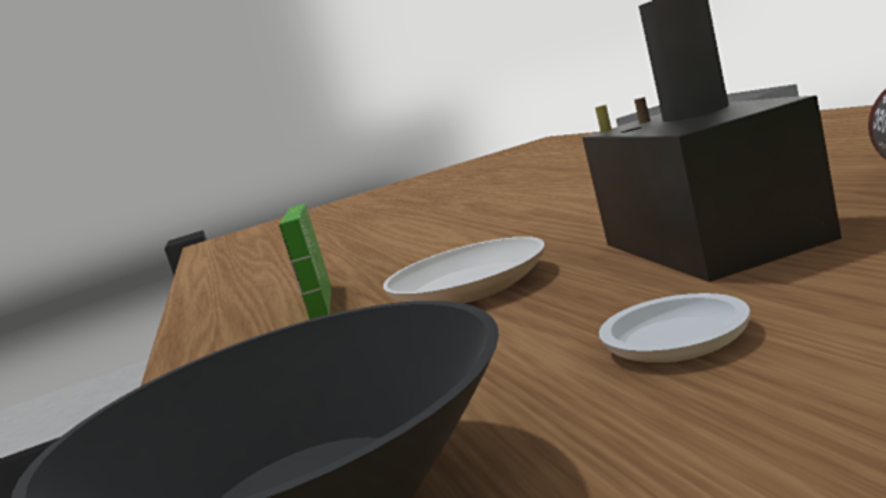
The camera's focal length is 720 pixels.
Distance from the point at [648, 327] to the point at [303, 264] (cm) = 24
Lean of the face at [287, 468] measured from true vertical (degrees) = 90
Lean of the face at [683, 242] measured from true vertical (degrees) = 0
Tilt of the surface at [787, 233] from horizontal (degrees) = 90
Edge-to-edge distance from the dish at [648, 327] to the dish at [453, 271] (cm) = 10
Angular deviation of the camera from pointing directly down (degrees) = 79
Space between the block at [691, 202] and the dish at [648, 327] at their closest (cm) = 4
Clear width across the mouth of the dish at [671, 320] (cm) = 5
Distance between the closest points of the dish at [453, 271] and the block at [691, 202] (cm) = 4
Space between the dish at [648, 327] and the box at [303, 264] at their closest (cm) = 23
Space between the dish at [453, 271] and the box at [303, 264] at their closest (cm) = 5
